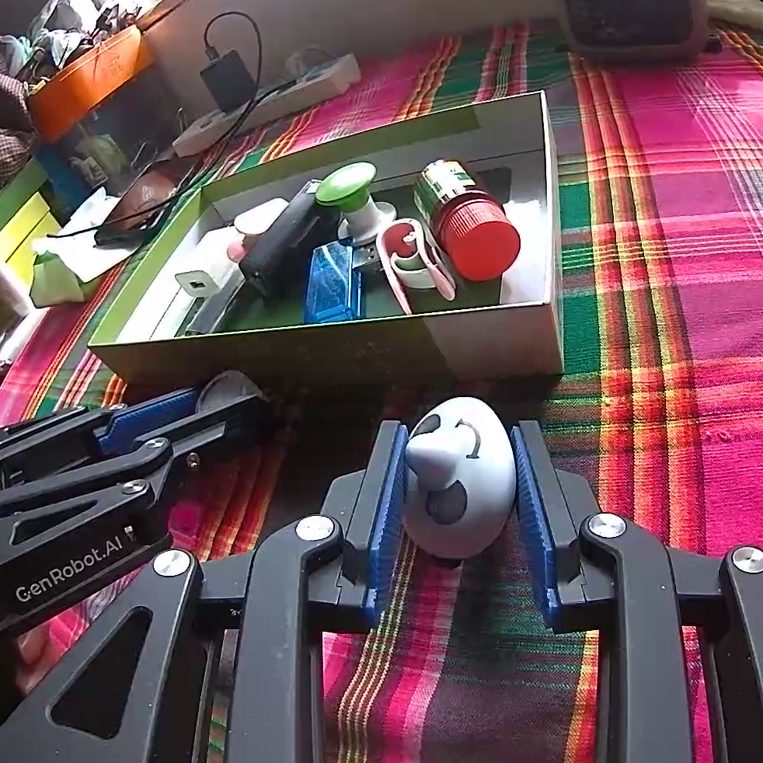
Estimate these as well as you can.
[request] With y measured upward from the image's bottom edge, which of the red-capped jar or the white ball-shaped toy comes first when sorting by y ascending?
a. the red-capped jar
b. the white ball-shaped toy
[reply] b
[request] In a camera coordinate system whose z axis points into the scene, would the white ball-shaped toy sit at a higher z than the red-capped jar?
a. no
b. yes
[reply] a
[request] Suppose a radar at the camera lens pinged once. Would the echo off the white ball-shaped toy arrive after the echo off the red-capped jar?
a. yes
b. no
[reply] b
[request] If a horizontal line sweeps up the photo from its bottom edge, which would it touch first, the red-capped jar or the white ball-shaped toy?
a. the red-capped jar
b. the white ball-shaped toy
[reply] b
